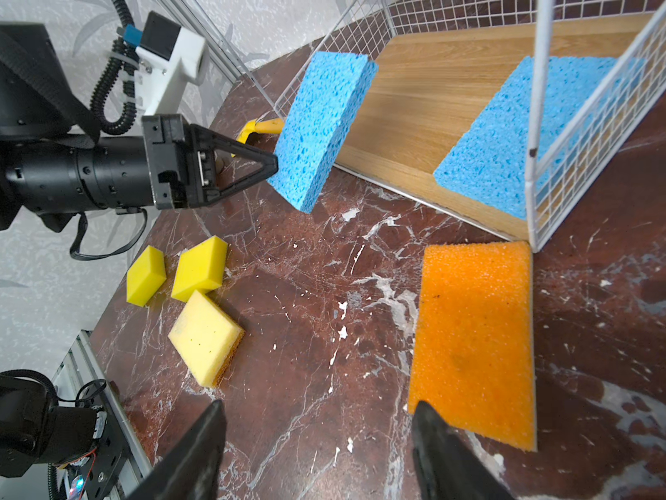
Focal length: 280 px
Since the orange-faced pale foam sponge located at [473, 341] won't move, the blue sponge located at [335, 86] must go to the right in the image to meet it.
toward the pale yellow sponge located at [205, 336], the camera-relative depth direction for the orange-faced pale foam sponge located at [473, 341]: farther
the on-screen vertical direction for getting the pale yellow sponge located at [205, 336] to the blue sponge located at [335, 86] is up
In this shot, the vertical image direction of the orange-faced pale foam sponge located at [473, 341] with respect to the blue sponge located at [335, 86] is down.
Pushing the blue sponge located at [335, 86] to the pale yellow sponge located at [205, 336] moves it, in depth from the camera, farther
